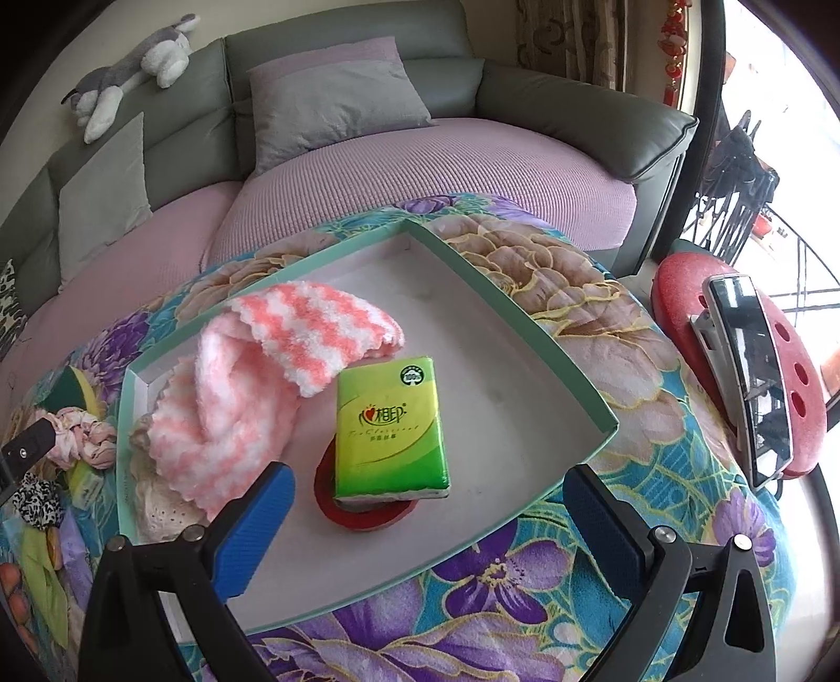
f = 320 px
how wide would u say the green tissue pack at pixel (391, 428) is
2 inches
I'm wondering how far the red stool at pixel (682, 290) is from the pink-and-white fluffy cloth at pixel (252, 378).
15 inches
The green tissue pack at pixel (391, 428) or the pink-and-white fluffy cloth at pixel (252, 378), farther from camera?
the pink-and-white fluffy cloth
